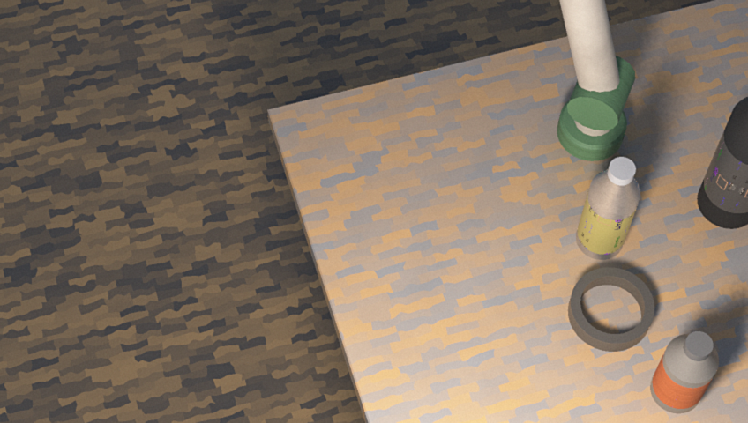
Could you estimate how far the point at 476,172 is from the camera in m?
1.893

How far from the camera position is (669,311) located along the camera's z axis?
1.804m

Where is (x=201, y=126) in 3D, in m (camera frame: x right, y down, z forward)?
(-0.305, -0.150, 2.664)

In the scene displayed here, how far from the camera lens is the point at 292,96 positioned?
8.851 feet

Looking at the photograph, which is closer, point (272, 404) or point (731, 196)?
point (731, 196)

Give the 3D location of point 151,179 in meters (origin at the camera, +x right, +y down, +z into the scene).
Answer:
(-0.386, -0.056, 2.609)

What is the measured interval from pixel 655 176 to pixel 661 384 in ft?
1.000

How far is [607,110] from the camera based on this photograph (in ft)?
5.917

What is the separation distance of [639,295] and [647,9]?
113.4 cm

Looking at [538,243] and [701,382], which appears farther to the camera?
[538,243]

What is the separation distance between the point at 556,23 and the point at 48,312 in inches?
41.63

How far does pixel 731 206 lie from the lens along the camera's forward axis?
71.42 inches

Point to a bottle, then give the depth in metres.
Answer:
(684,372), 1.658 metres

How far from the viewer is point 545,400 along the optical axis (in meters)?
1.746

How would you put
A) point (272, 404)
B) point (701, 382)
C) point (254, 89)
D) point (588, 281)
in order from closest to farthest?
point (701, 382) → point (588, 281) → point (272, 404) → point (254, 89)

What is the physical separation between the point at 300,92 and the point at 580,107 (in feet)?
3.164

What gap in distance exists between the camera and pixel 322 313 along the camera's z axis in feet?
8.178

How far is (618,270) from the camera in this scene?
5.915 ft
